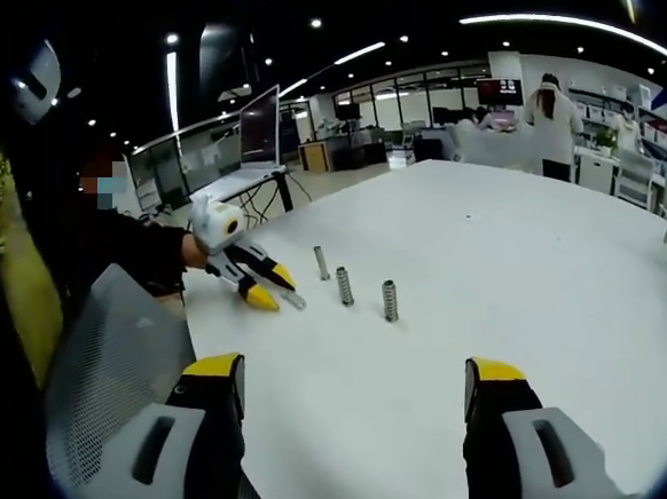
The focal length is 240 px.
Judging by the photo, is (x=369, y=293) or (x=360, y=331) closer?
(x=360, y=331)

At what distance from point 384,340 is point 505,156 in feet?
4.549

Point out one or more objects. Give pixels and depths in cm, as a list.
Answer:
- pins (345, 284): 31.3 cm

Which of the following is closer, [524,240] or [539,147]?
[524,240]

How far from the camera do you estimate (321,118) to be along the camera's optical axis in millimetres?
5684

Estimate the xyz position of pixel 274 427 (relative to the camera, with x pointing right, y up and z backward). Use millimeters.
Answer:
(-62, -175, -189)

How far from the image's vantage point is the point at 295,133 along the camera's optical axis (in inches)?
220.93

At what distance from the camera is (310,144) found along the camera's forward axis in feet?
15.949

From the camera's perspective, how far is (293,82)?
474.5cm

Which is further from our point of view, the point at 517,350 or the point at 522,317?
the point at 522,317

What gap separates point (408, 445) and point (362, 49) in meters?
5.291

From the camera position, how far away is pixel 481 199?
56.6 cm

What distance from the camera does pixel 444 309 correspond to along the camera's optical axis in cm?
28.1

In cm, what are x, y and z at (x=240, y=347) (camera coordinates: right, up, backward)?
(-12.9, -13.2, -29.6)

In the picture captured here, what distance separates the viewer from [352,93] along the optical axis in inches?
216.57

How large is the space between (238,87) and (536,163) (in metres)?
5.288

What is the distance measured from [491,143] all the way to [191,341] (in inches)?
61.57

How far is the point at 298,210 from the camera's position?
0.764 meters
